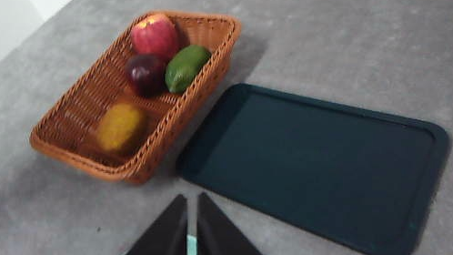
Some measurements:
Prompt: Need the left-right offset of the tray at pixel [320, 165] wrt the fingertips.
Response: That's 13.9 centimeters to the right.

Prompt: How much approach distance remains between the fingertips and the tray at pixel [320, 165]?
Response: Roughly 28.6 centimeters.

